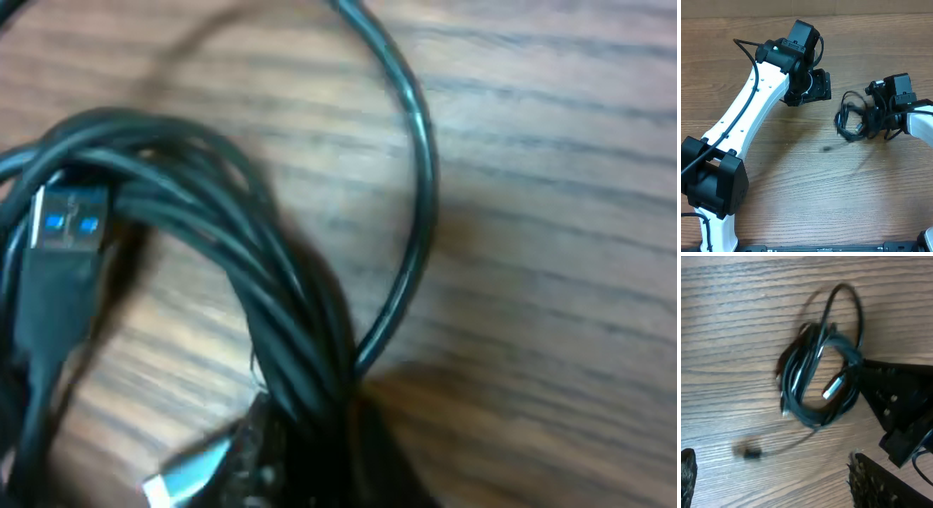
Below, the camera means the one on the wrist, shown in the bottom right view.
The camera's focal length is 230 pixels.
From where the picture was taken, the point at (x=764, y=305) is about 21 cm away.
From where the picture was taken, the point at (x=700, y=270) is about 18 cm away.
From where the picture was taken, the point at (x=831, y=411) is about 29 cm away.
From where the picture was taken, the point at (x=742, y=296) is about 20 cm away.
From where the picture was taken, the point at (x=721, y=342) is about 20 cm away.
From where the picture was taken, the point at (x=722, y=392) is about 22 cm away.
